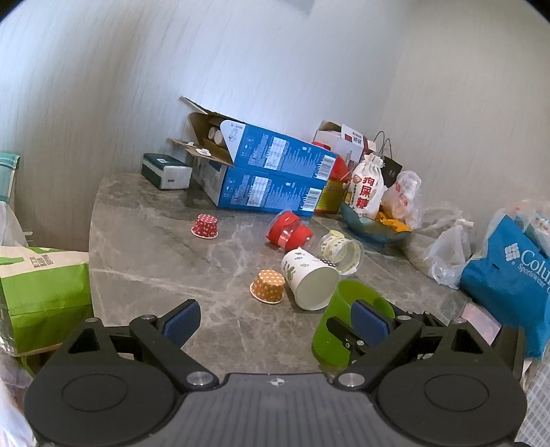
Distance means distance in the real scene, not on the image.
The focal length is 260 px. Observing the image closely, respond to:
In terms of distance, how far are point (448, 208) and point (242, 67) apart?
2.685 ft

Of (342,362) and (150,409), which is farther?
(342,362)

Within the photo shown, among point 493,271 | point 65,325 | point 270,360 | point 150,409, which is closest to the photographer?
point 150,409

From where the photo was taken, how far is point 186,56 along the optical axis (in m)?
0.550

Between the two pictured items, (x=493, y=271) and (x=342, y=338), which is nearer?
(x=342, y=338)

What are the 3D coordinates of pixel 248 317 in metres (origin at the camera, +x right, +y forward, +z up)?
(-0.032, 0.306, -0.091)

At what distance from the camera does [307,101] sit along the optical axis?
0.850m

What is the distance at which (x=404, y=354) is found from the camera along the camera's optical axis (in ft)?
0.240

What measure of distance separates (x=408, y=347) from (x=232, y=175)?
0.540 m

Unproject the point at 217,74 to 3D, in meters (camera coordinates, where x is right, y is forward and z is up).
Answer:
(-0.171, 0.629, 0.503)

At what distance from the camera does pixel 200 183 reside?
67.7cm

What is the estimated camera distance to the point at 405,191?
66.6 cm

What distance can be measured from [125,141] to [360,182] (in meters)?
0.674

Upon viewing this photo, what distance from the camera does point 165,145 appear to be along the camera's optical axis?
0.668 m

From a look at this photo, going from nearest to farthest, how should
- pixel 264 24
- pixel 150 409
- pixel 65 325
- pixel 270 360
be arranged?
pixel 150 409 → pixel 270 360 → pixel 65 325 → pixel 264 24

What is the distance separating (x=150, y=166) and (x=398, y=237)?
2.339ft

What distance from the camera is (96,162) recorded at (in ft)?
1.847

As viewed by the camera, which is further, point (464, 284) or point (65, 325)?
point (464, 284)

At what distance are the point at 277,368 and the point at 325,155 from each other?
23.02 inches

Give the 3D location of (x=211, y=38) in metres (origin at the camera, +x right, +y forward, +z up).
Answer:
(-0.184, 0.549, 0.593)

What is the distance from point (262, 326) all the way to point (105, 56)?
732 mm

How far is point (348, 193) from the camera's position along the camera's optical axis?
0.728 meters

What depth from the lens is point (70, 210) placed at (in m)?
0.577
